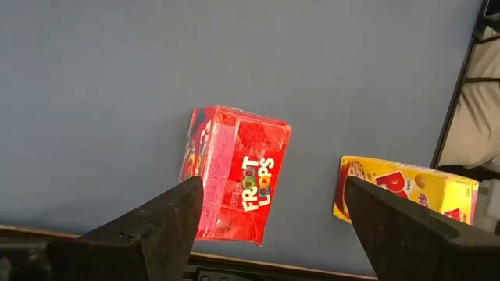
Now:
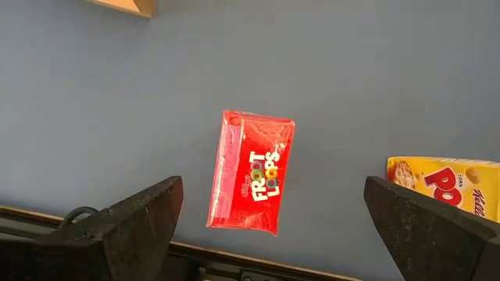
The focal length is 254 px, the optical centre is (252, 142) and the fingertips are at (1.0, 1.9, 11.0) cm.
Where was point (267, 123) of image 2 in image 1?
[263, 125]
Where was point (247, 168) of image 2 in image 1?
[239, 174]
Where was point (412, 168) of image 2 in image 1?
[365, 169]
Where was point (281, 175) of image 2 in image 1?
[273, 182]
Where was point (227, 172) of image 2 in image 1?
[217, 179]
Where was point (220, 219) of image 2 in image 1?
[205, 232]
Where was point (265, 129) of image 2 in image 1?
[261, 132]
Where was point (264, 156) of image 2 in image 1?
[258, 162]
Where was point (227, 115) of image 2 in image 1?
[220, 113]
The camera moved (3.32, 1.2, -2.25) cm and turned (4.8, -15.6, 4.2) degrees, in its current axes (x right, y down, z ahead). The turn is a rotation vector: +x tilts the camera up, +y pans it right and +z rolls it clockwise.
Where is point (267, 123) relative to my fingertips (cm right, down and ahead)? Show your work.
Same point in image 1: (263, 125)
Lens distortion: small
Corrected for the turn = (263, 125) rotated by (-4.8, 15.6, -4.2) degrees = (334, 143)
Shift in x = 334 - 267 = 67 px
Pixels from centre = 334 - 252 = 82 px
Depth = (focal length × move right - pixels from centre × move ahead) / shift = (254 × 3.32 - 82 × (-2.25)) / 67 = (843.28 - (-184.5)) / 67 = 1027.78 / 67 = 15.3 cm
Right of the camera = (x - centre x) × depth / focal length = (267 - 252) × 15.3 / 254 = 0.9 cm
Down from the camera = (y - centre y) × depth / focal length = (123 - 142) × 15.3 / 254 = -1.1 cm
Offset = (right, down, depth) - fingertips = (0.9, -1.1, 15.3) - (1.0, 1.9, 11.0) = (-0.1, -3.0, 4.3) cm
Between the fingers? no
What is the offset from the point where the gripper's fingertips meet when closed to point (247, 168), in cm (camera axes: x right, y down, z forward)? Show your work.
Same point in image 1: (239, 174)
Lens distortion: small
Corrected for the turn = (239, 174) rotated by (-4.8, 15.6, -4.2) degrees = (313, 195)
Shift in x = 313 - 247 = 66 px
Pixels from centre = 313 - 252 = 61 px
Depth = (focal length × move right - pixels from centre × move ahead) / shift = (254 × 3.32 - 61 × (-2.25)) / 66 = (843.28 - (-137.25)) / 66 = 980.53 / 66 = 14.9 cm
Right of the camera = (x - centre x) × depth / focal length = (247 - 252) × 14.9 / 254 = -0.3 cm
Down from the camera = (y - centre y) × depth / focal length = (168 - 142) × 14.9 / 254 = 1.5 cm
Offset = (right, down, depth) - fingertips = (-0.3, 1.5, 14.9) - (1.0, 1.9, 11.0) = (-1.3, -0.4, 3.9) cm
Between the fingers? no
